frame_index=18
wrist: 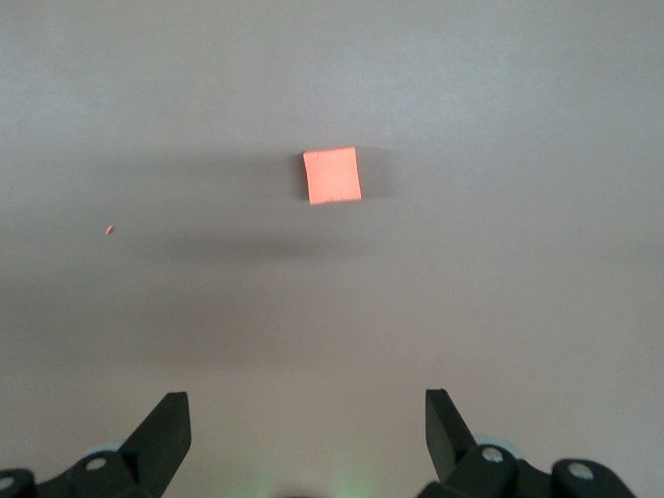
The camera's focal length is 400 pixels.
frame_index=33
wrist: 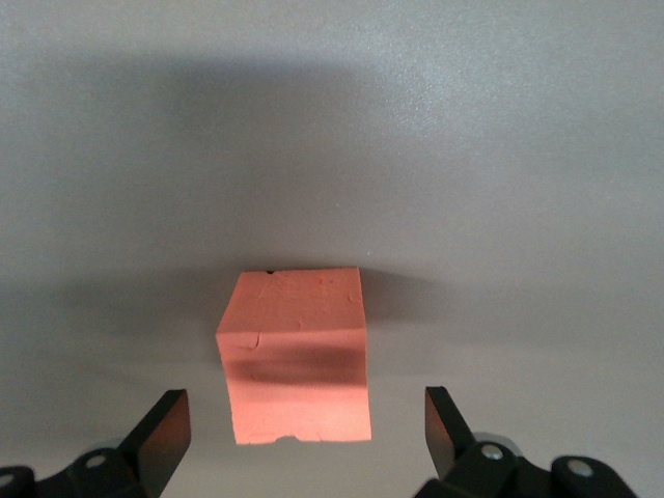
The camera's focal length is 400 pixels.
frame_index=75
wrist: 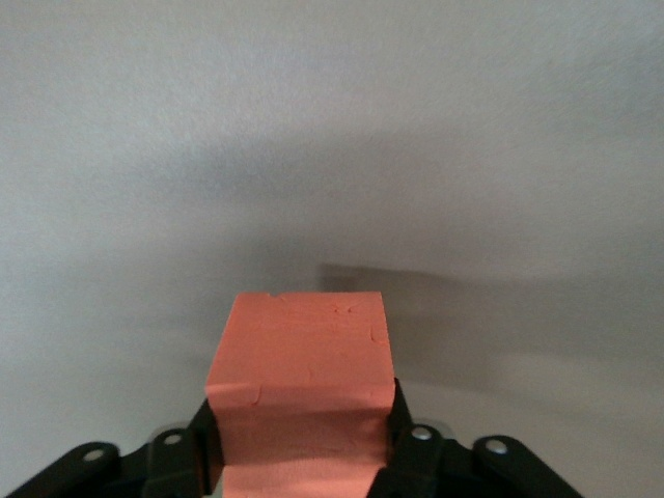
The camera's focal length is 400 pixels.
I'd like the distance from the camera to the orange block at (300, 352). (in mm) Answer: 150 mm
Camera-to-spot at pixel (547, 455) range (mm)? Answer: 217 mm
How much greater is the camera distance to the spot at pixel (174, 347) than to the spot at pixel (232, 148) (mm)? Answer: 61 mm
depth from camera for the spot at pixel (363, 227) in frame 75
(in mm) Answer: 204 mm
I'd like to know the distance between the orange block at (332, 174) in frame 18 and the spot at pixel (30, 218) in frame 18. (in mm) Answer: 430 mm
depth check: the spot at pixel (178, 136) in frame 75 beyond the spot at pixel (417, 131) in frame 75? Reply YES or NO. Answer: YES
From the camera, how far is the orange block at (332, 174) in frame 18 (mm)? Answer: 480 mm
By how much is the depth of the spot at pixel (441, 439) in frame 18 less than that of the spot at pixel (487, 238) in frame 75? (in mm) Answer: 64 mm
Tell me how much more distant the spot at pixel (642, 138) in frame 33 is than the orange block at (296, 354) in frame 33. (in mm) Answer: 33 mm
